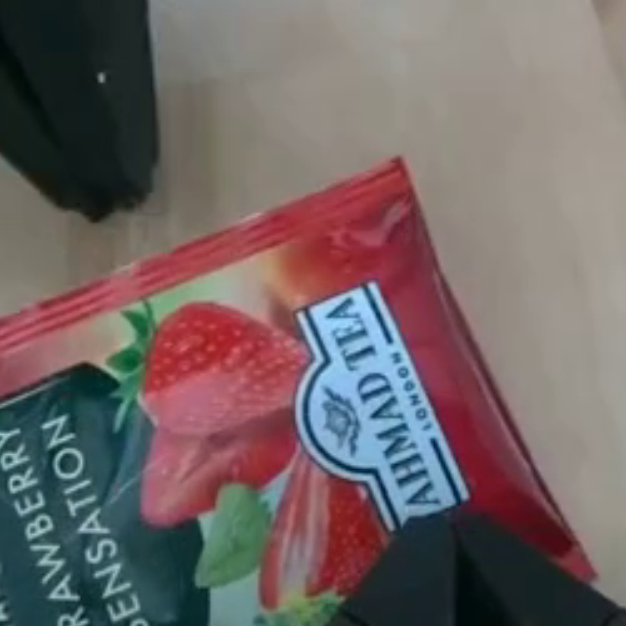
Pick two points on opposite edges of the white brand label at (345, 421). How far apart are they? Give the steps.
Real span ≈ 1.7 cm
Endpoints: (301, 440), (423, 388)
Span in pixels = √((423 − 301)² + (440 − 388)²) = 133 px
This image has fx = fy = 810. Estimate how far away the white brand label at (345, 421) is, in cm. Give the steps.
Distance = focal length × real span ÷ span in pixels = 810 × 1.7 ÷ 133 = 10.4 cm
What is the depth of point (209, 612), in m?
0.101
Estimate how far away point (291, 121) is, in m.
0.126
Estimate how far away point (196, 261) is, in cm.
11.1
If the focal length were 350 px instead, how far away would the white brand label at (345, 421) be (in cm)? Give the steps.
Distance = focal length × real span ÷ span in pixels = 350 × 1.7 ÷ 133 = 4.5 cm
